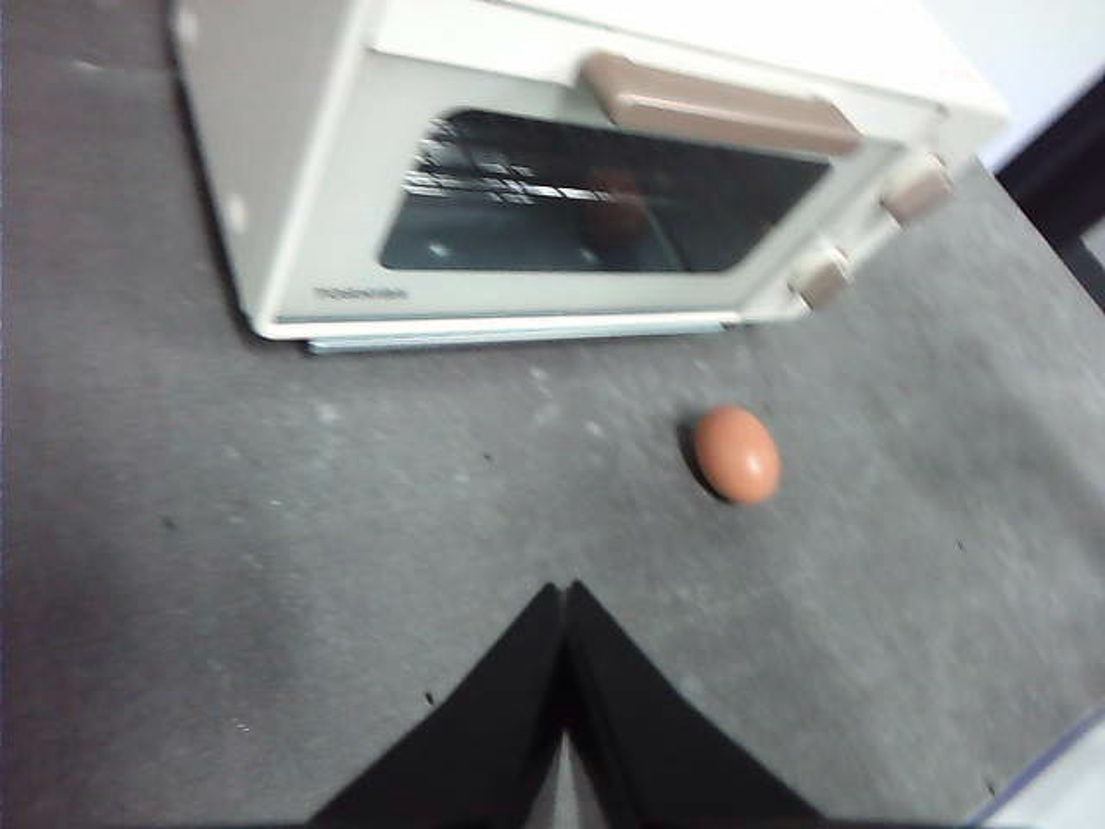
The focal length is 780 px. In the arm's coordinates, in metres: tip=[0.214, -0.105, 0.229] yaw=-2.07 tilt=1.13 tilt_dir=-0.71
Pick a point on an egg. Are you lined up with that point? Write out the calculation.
Egg: pixel (739, 453)
Spot straight below the gripper: below the image
Error right in the image ≈ 0.182 m
Error up in the image ≈ 0.218 m
Image right, in the arm's axes = (cos(yaw), sin(yaw)) = (cos(-2.07), sin(-2.07)) = (-0.479, -0.878)
Image up, in the arm's axes = (-sin(yaw), cos(yaw)) = (0.878, -0.479)
Move = error right * image right + error up * image up = 0.182 * (-0.479, -0.878) + 0.218 * (0.878, -0.479) = (0.104, -0.264) m
New position = tip + move = (0.214, -0.105) + (0.104, -0.264) = (0.318, -0.369) m
Distance to move = sqrt(0.104^2 + (-0.264)^2) = 0.284 m
Lined up (within 0.02 m)? 0.284 >= 0.02, so no
